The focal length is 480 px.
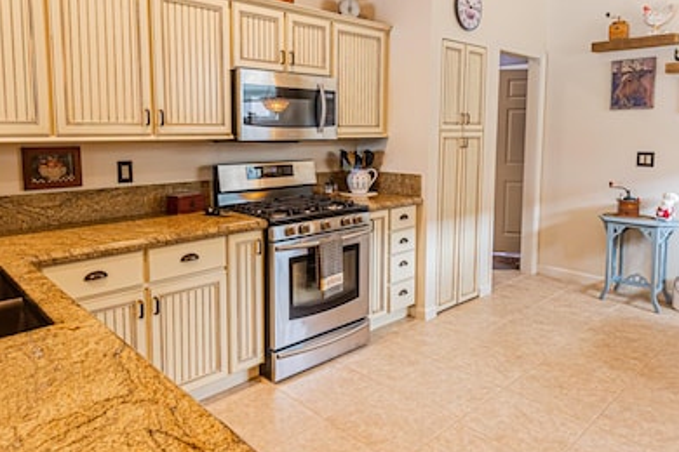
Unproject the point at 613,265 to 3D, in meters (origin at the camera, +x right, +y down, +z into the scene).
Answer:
(2.36, 0.31, 4.26)

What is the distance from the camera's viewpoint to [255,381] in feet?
9.37

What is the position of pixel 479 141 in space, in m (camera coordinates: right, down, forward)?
(1.15, -0.71, 3.94)

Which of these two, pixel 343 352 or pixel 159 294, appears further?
pixel 343 352

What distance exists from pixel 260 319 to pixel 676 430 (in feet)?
7.01

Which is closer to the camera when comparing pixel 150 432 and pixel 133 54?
pixel 150 432

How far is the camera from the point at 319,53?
3.14m

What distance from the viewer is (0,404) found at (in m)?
0.89

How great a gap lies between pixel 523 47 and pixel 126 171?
3.50 meters

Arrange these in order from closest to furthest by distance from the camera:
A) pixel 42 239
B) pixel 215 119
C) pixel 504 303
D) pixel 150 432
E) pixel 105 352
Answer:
1. pixel 150 432
2. pixel 105 352
3. pixel 42 239
4. pixel 215 119
5. pixel 504 303

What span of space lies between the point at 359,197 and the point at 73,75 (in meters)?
1.98

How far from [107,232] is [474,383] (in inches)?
85.0

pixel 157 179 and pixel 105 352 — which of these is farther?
pixel 157 179

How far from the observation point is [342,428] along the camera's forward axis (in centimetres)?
246

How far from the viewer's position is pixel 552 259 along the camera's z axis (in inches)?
189

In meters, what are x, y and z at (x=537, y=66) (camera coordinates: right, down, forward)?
(1.88, -1.53, 4.49)

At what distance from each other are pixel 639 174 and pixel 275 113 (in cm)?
322

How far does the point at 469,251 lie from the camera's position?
13.3 ft

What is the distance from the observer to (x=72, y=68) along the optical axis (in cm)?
216

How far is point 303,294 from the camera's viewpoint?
289 centimetres

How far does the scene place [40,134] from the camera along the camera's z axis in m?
2.13

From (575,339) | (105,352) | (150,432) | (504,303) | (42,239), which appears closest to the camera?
(150,432)

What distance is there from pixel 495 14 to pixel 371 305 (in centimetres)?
256
